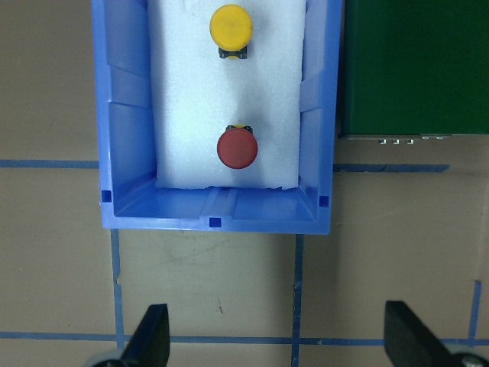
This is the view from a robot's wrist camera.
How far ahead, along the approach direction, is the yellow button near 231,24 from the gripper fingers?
17.3 cm forward.
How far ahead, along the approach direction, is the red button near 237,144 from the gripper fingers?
17.6 cm forward.
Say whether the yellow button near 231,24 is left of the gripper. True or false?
True
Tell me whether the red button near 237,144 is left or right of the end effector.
Going by the photo, left.
